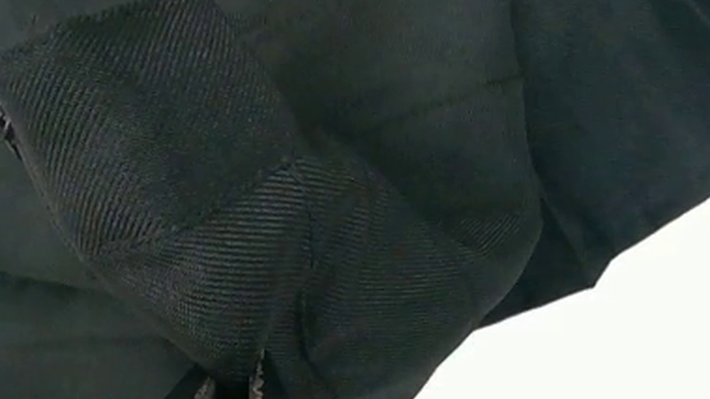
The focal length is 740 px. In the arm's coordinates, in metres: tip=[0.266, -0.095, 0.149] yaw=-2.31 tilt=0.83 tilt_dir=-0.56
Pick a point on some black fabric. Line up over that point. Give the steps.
Black fabric: pixel (349, 88)
Spot straight below the gripper: (317, 297)
Offset right in the picture ≈ 0.016 m
Offset up in the picture ≈ 0.069 m
Picture right, in the arm's axes = (cos(yaw), sin(yaw)) = (cos(-2.31), sin(-2.31)) = (-0.674, -0.739)
Picture up, in the arm's axes = (-sin(yaw), cos(yaw)) = (0.739, -0.674)
Move = offset right × picture right + offset up × picture up = 0.016 × (-0.674, -0.739) + 0.069 × (0.739, -0.674) = (0.040, -0.058) m
Target = tip + move = (0.266, -0.095) + (0.040, -0.058) = (0.306, -0.153) m
Length of the move = √(0.040² + (-0.058)²) = 0.070 m
Lined up before the move (within 0.02 m)? 0.070 ≥ 0.02, so no
